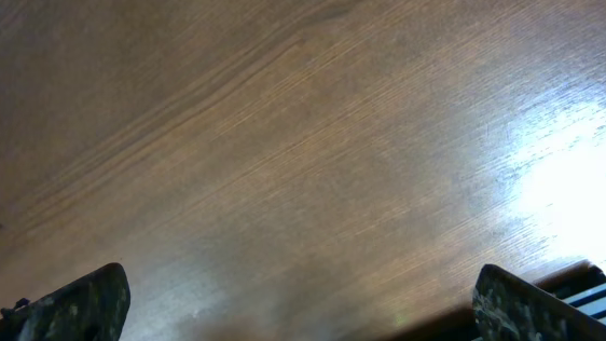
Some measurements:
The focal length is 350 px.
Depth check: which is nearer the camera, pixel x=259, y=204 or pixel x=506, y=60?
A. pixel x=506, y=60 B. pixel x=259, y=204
A.
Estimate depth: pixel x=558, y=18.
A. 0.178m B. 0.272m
B.
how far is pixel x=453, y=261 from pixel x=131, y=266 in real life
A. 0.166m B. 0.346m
B.
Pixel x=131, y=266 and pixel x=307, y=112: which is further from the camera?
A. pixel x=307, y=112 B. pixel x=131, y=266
B.
